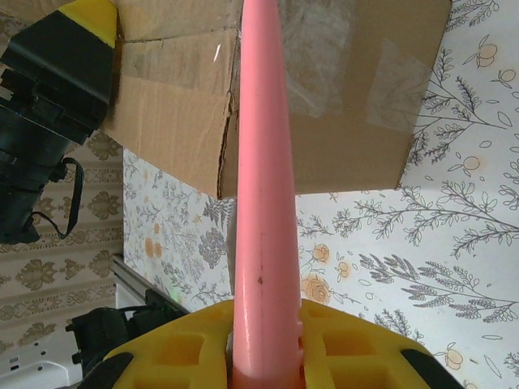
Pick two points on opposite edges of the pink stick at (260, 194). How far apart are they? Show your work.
Real size ≈ 1.3 cm
Edge pixels: (238, 194), (294, 195)
Size in pixels = √((294 - 238)² + (195 - 194)²) = 56 px
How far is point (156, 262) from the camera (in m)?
0.59
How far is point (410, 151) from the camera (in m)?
0.23
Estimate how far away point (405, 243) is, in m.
0.24
